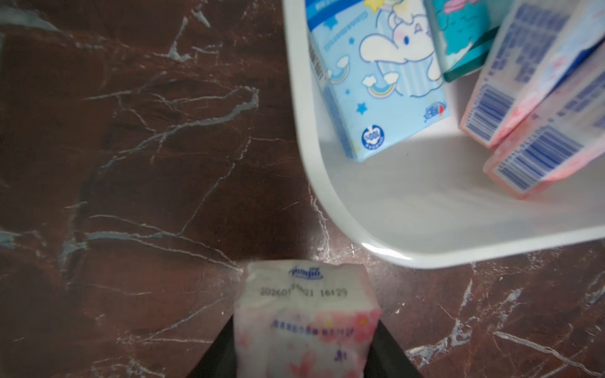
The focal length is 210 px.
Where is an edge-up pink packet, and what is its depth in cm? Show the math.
Pixel: (307, 312)
Edge pixels: (233, 319), (379, 319)
Size in pixels = 379 − 233 = 146 px
Real size ≈ 4.4 cm
Depth = focal length × real size / size in pixels = 210 × 4.4 / 146 = 6.3 cm
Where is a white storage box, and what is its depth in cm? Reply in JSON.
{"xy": [412, 230], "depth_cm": 8.5}
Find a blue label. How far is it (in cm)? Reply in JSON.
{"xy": [372, 137], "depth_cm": 10.1}
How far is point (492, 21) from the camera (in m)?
0.100
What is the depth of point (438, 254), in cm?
7.4
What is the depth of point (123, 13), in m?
0.105
